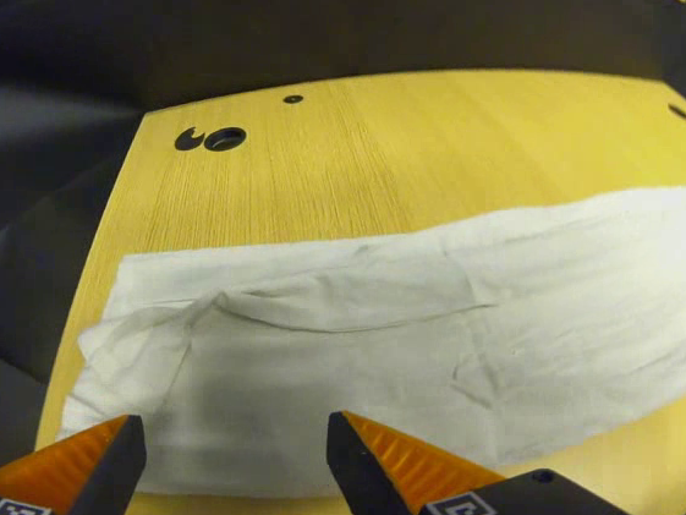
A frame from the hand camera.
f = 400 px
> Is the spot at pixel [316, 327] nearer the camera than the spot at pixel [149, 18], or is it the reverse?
spot at pixel [316, 327]
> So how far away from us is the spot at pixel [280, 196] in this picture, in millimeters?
379
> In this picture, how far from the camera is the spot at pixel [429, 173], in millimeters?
395
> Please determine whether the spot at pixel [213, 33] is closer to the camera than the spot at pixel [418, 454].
no
